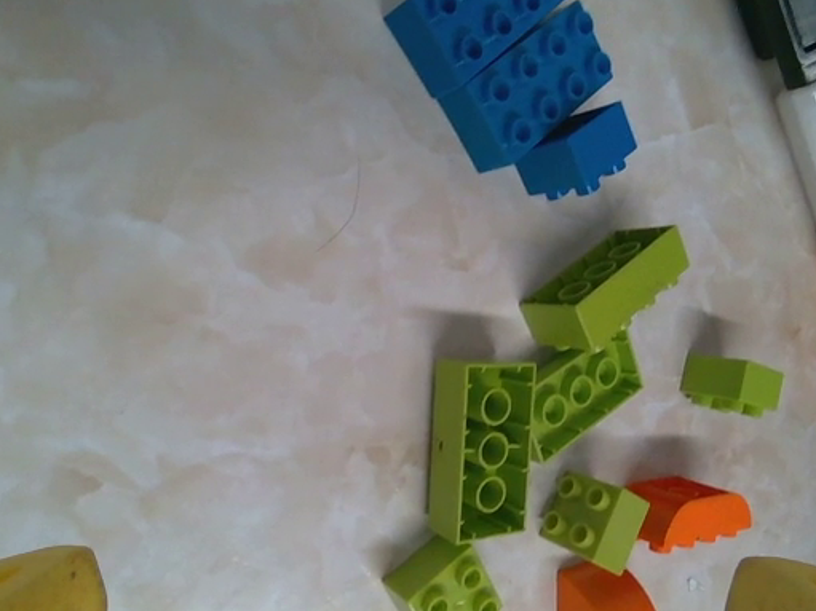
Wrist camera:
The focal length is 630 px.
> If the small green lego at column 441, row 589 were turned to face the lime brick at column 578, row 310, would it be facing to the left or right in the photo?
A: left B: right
B
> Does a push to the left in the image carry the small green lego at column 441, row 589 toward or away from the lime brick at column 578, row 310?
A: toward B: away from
B
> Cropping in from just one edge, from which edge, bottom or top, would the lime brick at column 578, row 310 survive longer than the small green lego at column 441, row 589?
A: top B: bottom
B
